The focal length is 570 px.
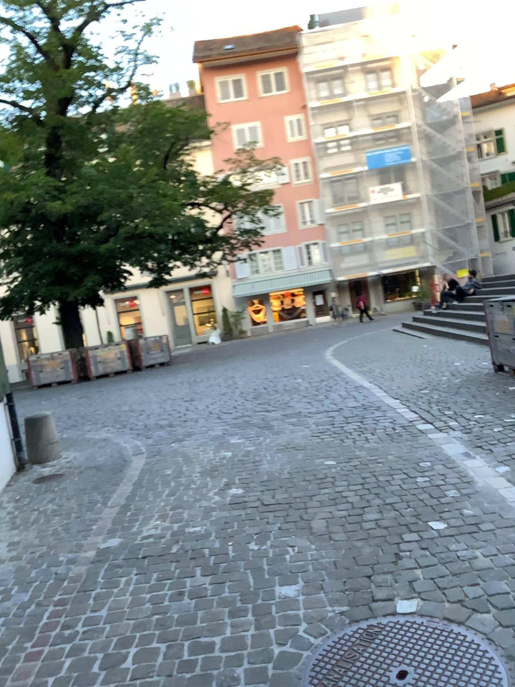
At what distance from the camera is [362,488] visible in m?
3.87

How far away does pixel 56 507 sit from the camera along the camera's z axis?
4168mm

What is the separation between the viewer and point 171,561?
122 inches

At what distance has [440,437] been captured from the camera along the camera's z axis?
4797mm

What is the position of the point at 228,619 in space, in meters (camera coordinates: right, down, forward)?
(-0.12, 1.22, 2.47)

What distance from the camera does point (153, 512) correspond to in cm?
386

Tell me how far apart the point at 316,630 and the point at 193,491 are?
2.00m

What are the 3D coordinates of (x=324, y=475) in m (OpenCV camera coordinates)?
(0.50, 1.03, 4.25)

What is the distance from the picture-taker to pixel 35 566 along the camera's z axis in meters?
3.25

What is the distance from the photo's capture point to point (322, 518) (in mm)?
3445

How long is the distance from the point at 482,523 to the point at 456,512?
208mm

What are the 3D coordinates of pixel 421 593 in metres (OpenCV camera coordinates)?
(0.71, 1.11, 2.47)

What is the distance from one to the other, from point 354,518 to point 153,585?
122 centimetres

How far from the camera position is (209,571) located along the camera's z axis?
9.61 ft

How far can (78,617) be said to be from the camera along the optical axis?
266 centimetres
